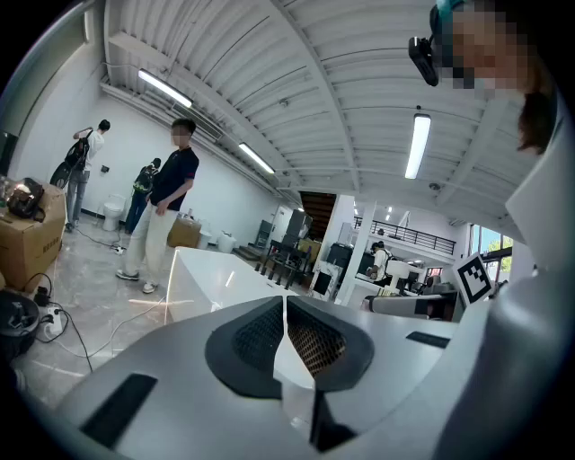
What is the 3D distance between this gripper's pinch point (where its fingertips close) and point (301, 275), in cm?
347.4

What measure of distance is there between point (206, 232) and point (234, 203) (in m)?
1.333

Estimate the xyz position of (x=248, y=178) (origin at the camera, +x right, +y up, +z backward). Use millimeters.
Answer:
(-1222, 1764, -4311)

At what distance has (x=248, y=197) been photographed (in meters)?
4.506

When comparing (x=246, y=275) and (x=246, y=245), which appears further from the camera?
(x=246, y=245)

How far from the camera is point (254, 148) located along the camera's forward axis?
123.14 inches

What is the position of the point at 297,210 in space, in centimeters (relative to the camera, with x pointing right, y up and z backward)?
(41.1, 62.6, -420.3)

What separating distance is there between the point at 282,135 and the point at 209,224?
293.5 centimetres

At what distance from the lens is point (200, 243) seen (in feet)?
10.012

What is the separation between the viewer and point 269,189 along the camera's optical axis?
183.25 inches

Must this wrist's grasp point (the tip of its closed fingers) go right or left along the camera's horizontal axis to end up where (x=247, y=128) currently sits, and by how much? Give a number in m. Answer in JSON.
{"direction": "left", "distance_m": 0.726}

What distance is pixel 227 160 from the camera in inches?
129.62

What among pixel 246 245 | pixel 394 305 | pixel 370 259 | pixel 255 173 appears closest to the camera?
pixel 394 305

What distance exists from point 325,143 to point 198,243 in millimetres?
3589

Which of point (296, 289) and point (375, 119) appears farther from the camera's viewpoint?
point (296, 289)

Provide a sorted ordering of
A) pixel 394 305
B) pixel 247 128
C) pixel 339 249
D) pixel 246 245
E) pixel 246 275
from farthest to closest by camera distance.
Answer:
pixel 246 245
pixel 339 249
pixel 247 128
pixel 246 275
pixel 394 305

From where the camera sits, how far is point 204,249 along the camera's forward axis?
3173 mm

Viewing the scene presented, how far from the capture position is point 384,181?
2.553m

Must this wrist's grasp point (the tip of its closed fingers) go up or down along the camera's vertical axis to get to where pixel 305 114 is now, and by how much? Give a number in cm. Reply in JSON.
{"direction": "up", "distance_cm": 191.5}

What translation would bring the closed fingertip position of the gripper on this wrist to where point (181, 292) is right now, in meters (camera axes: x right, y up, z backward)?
(-0.765, -0.400, -0.687)

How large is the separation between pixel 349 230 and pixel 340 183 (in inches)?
69.53

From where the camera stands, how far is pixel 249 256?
13.003 ft

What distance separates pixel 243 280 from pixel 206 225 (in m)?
2.795

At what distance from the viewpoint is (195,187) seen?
3.104m

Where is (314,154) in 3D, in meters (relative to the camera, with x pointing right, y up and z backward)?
(0.642, 1.662, -2.710)

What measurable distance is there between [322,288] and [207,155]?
4.349 meters

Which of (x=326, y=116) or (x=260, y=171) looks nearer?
(x=326, y=116)
